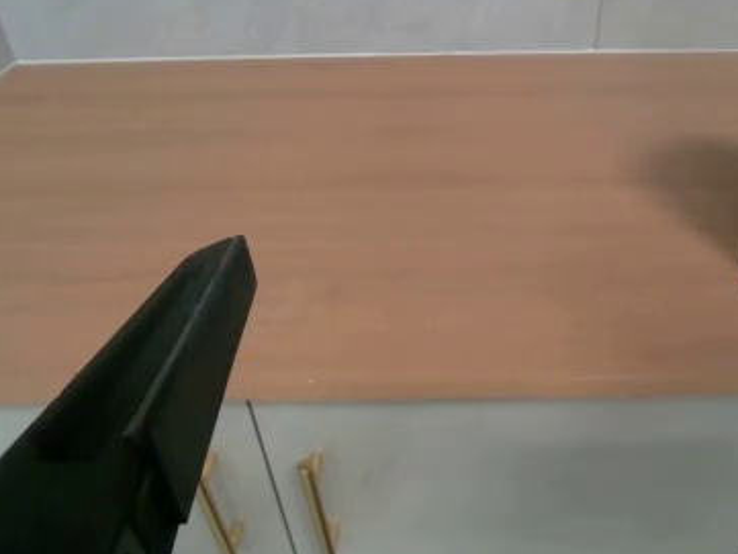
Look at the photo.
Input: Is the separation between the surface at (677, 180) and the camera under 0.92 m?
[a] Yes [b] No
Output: [a]
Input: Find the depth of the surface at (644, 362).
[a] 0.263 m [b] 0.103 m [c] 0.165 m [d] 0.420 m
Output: [d]
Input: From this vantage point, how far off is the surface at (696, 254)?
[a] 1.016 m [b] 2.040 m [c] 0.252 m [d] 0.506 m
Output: [d]
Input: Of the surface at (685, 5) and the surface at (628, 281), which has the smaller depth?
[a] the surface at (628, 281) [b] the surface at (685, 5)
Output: [a]
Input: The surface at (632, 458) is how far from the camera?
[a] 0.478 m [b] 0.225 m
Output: [a]
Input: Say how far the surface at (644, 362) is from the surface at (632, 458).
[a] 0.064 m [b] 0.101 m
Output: [b]
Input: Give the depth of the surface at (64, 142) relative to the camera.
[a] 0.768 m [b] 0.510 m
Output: [a]
